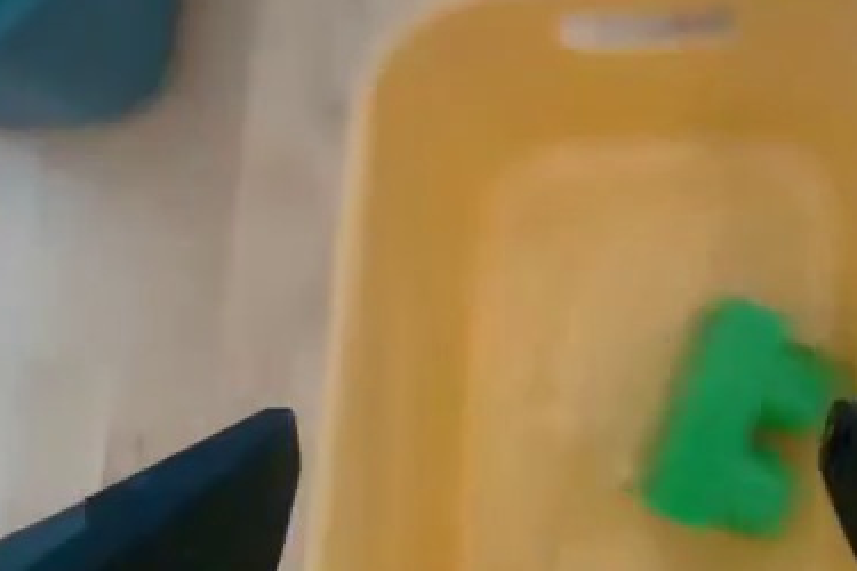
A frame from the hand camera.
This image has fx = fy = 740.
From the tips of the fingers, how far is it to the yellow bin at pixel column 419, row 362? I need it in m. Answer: 0.112
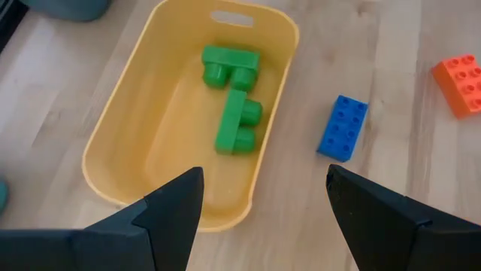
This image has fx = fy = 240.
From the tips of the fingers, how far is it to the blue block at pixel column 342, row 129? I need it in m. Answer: 0.176
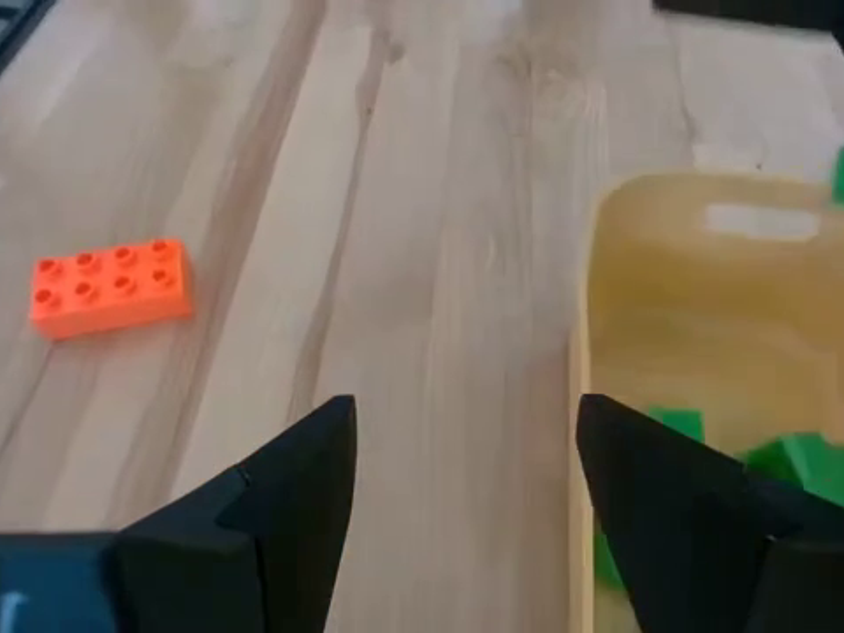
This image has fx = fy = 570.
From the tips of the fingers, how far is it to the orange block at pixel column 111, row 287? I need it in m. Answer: 0.188
